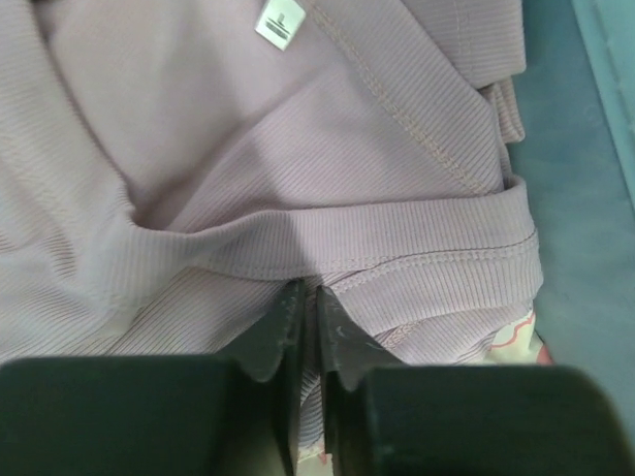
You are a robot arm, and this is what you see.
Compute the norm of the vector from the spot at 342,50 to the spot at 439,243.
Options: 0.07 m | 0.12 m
0.07 m
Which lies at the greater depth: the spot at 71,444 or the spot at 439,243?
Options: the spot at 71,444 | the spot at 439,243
the spot at 439,243
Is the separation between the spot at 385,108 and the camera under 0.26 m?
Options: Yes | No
Yes
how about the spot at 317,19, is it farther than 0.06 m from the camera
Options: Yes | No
Yes
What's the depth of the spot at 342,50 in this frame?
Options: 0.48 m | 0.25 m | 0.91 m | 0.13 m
0.13 m
